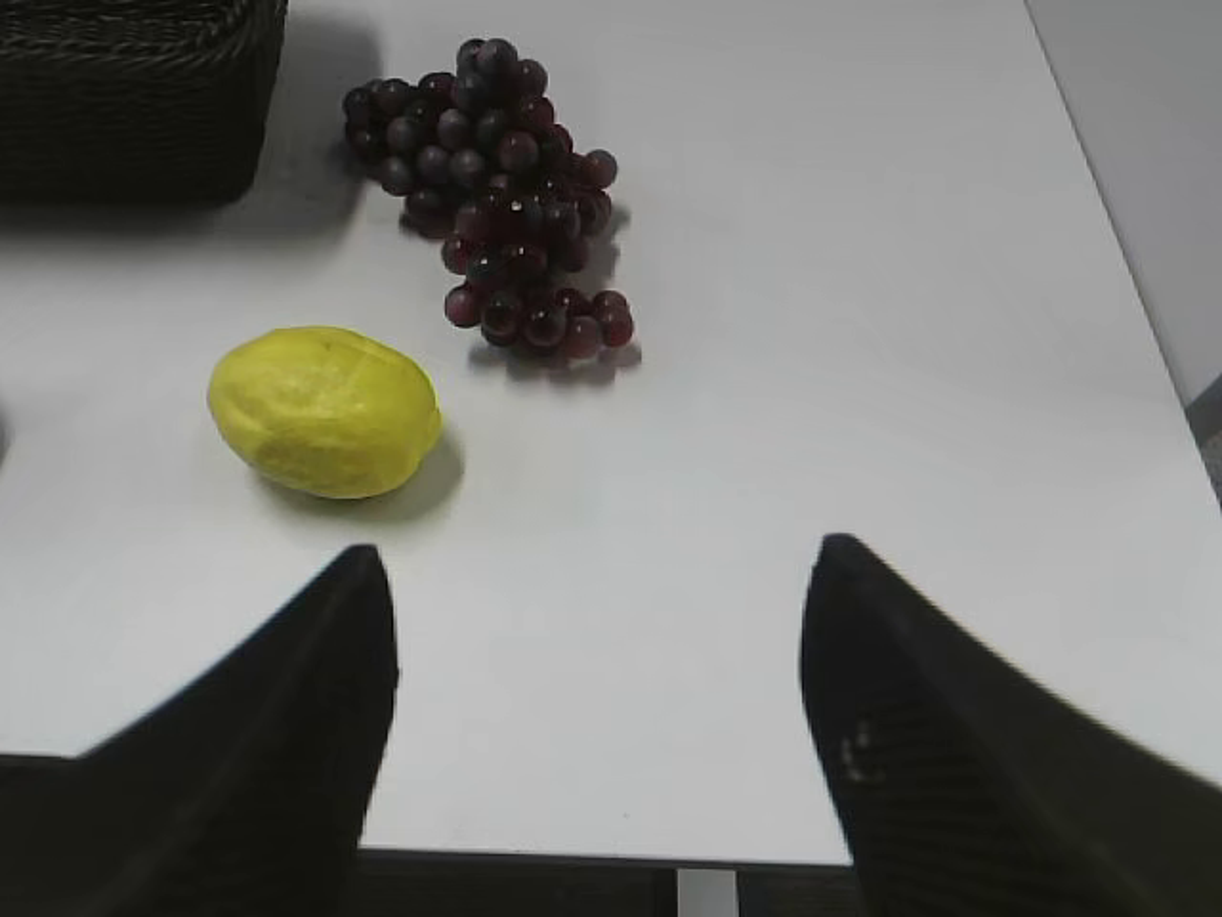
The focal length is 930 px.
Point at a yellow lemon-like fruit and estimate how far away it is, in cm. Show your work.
Pixel: (327, 409)
Opposite edges: (298, 492), (352, 331)
Size in pixels = √((352 - 298)² + (492 - 331)²) = 170 px
True size ≈ 6.7 cm
Depth = focal length · true size / size in pixels = 930 · 6.7 / 170 = 36.7 cm
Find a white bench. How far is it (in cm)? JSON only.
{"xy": [917, 287], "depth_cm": 48.6}
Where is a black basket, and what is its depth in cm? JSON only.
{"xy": [134, 98], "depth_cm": 41.4}
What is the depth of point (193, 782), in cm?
7.0
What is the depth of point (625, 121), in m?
0.561
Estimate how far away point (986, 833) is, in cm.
7.1
